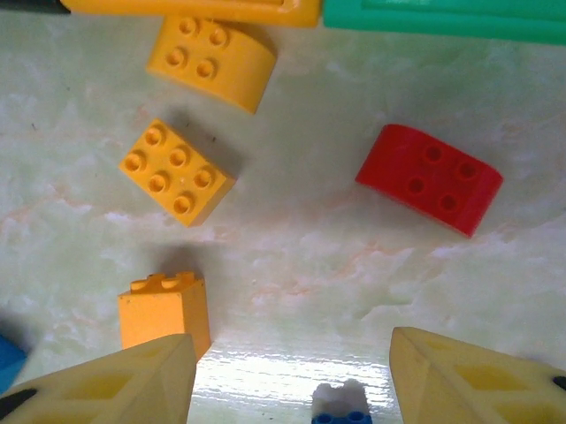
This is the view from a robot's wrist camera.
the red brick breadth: 1.3 inches
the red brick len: 2.4 inches
